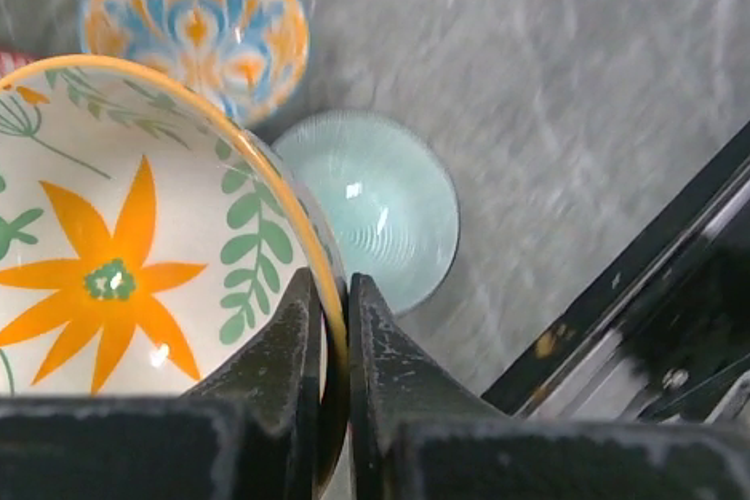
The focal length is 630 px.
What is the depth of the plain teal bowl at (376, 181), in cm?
33.4
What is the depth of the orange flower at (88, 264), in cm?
18.1
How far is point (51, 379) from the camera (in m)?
0.17
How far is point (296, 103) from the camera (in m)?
0.40
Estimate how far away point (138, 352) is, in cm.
18.0
